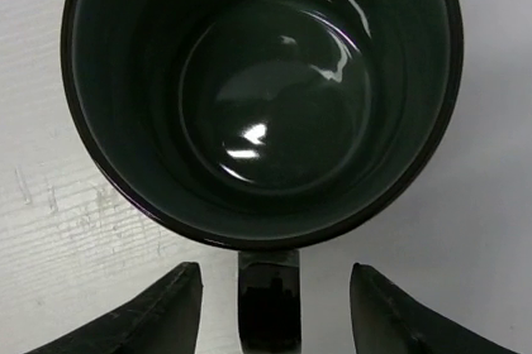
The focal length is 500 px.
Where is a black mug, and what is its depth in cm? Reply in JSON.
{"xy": [261, 53], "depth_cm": 18.1}
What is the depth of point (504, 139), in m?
0.19
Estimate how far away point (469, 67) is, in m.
0.19
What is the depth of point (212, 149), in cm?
18.5
